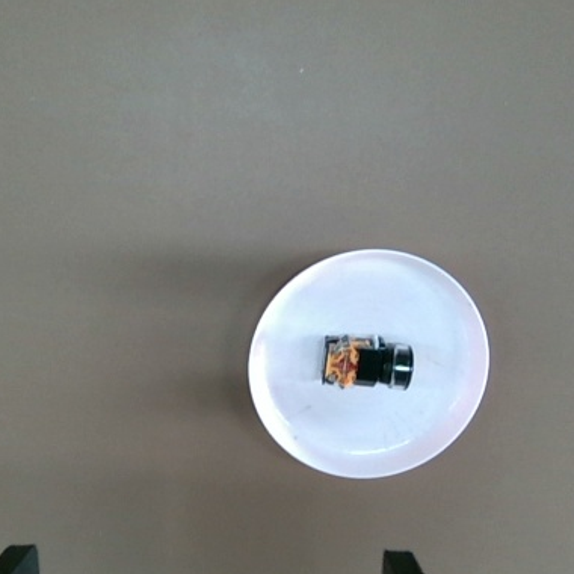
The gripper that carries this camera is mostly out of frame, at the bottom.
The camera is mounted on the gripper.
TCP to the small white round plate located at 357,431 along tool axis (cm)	31.6
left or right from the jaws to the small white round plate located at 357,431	right
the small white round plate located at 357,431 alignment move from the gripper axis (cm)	right: 9.9 and down: 4.3
